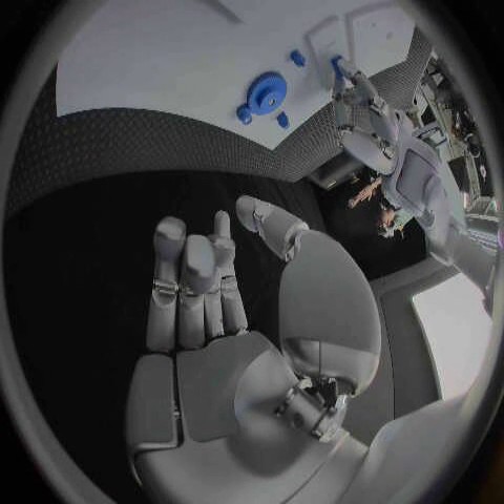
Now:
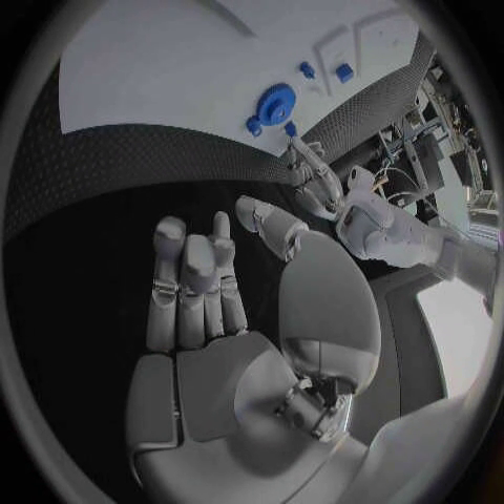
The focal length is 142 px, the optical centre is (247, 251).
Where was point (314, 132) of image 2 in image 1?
[309, 126]
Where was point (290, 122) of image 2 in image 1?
[282, 112]
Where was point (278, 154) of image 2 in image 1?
[272, 147]
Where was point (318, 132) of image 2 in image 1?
[313, 126]
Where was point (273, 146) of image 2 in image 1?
[265, 137]
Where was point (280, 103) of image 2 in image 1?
[271, 91]
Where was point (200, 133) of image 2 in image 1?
[190, 121]
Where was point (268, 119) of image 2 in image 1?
[258, 107]
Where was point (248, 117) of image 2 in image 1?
[238, 104]
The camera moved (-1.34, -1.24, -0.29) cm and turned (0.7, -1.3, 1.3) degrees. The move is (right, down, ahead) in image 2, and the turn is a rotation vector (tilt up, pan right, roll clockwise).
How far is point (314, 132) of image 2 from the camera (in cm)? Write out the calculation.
In image 1: (309, 126)
Lens distortion: too large to triangulate
Depth ≈ 28.2 cm
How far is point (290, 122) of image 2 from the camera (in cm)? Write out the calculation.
In image 1: (282, 112)
Lens distortion: too large to triangulate
Depth ≈ 21.0 cm
